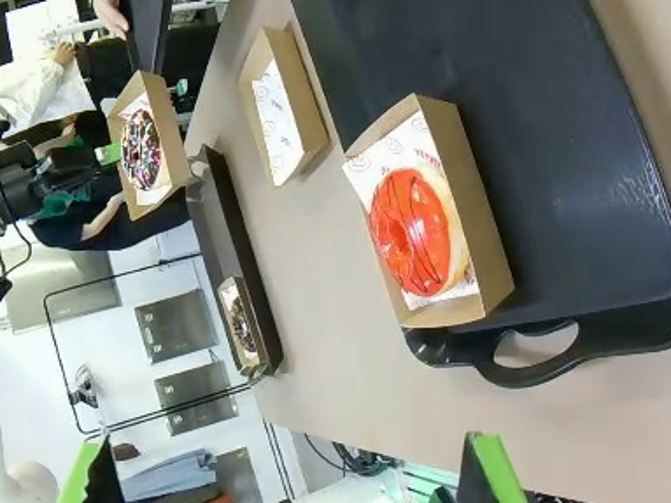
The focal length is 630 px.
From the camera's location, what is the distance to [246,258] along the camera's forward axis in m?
0.968

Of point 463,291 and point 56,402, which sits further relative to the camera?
point 56,402

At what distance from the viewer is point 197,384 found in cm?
447.7

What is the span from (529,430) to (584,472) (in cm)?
5.7

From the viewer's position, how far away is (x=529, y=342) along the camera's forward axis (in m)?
0.397

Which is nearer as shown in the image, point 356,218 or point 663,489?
point 663,489

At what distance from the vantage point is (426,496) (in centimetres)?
96.7

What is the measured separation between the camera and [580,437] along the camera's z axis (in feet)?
1.232

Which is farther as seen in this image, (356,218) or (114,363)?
(114,363)

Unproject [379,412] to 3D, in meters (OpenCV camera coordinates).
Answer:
(0.049, 0.174, 0.675)

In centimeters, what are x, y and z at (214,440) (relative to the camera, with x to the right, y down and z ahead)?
(-87.3, 138.8, 445.3)

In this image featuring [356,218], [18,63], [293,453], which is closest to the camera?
[356,218]

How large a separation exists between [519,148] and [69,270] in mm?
4365

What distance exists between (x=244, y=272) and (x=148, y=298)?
12.053 feet

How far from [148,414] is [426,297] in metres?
4.224

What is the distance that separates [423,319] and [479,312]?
0.075 m

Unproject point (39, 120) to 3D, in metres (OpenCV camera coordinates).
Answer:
(-1.141, -0.523, 2.249)

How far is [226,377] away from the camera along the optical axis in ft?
14.936

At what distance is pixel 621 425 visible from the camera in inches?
13.39

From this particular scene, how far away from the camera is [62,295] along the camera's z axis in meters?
4.208

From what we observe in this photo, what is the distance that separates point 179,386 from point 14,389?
1207 mm

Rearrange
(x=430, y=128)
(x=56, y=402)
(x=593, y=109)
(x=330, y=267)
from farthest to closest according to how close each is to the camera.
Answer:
1. (x=56, y=402)
2. (x=330, y=267)
3. (x=430, y=128)
4. (x=593, y=109)

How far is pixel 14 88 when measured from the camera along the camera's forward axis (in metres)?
2.142
